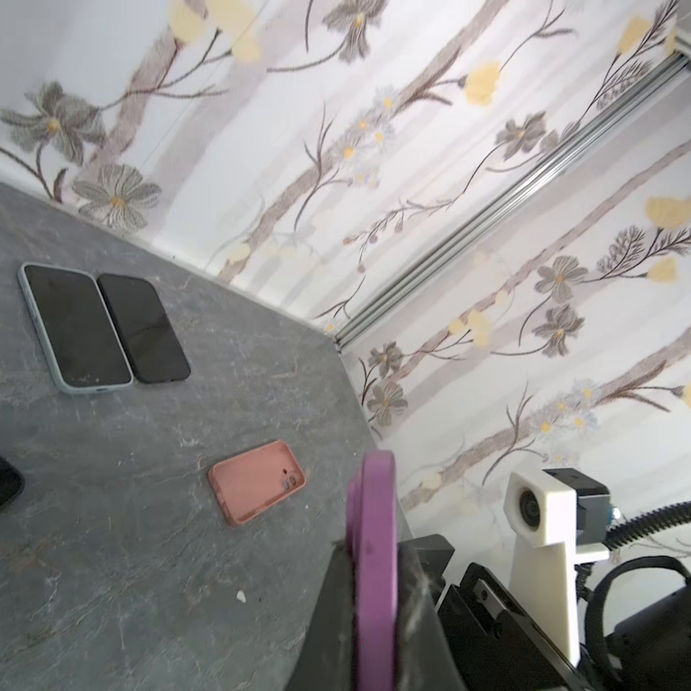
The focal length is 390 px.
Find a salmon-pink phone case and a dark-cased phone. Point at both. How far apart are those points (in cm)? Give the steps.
Salmon-pink phone case: at (261, 476), depth ≈ 52.5 cm
Dark-cased phone: at (150, 341), depth ≈ 48.9 cm
Gap in the image plane ≈ 21.6 cm
Depth gap = 52.5 - 48.9 = 3.6 cm
Straight-line distance = √(gap in the image plane² + depth gap²) = √(21.6² + 3.6²) = 21.9 cm
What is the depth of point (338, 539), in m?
0.585
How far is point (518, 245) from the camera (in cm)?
89.7
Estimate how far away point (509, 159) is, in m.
0.855
